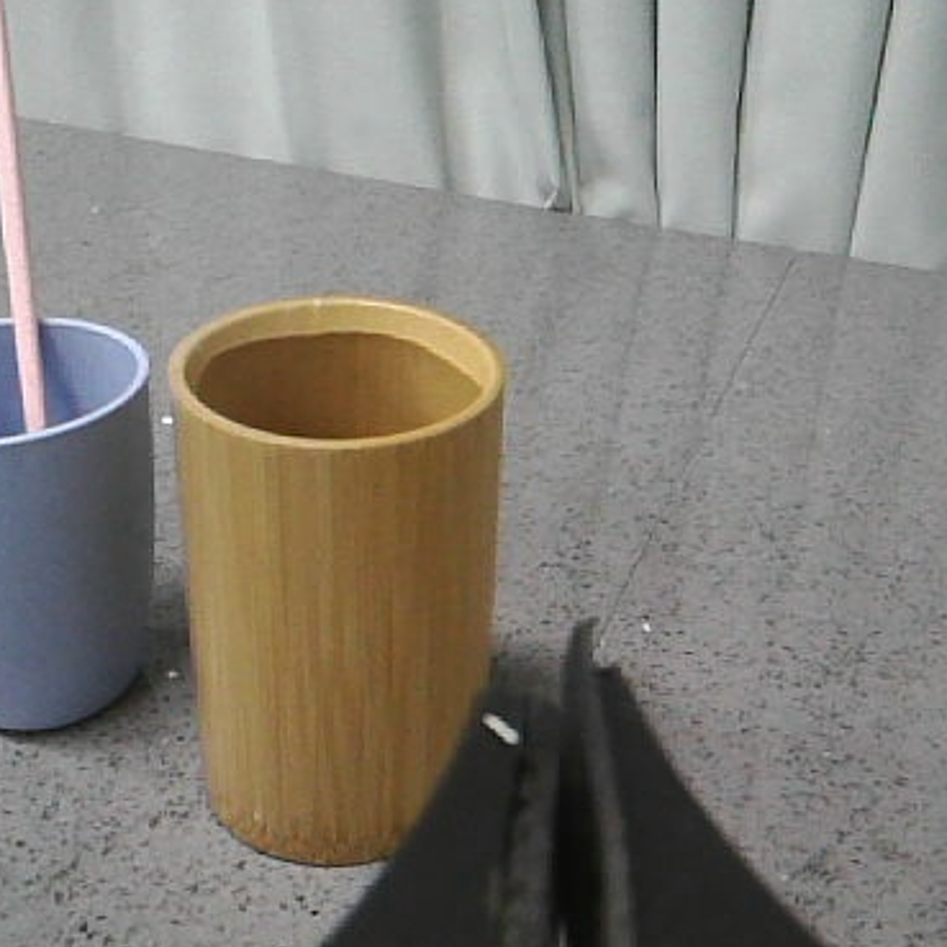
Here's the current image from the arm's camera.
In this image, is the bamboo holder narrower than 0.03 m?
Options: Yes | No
No
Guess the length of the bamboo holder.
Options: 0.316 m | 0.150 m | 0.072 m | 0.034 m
0.150 m
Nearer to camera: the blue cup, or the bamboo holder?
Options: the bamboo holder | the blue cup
the bamboo holder
